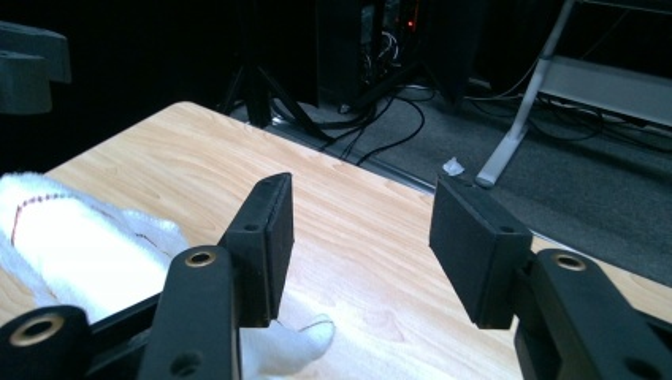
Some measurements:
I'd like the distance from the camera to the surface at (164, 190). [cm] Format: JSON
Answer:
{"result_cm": 43.6}
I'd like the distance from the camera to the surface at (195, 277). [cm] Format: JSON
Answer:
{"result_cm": 6.2}
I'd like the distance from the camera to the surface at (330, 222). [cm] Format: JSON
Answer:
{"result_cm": 38.8}
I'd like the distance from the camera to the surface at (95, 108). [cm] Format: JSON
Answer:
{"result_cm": 105.5}
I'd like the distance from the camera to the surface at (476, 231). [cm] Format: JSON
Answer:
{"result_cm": 7.7}
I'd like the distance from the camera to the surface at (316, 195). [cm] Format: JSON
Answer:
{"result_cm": 42.1}
